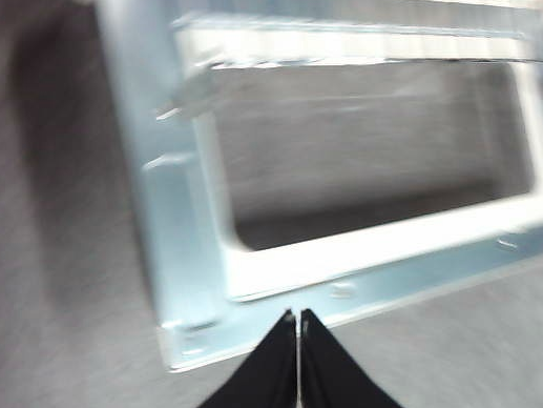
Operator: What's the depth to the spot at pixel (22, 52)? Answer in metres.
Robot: Around 0.221 metres.
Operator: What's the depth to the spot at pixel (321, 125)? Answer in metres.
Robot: Around 0.283 metres.
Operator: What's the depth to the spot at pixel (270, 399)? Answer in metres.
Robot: Around 0.079 metres.
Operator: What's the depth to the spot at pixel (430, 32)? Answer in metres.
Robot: Around 0.290 metres.
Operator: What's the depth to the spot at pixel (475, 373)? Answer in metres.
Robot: Around 0.314 metres.
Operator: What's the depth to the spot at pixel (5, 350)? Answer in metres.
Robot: Around 0.204 metres.
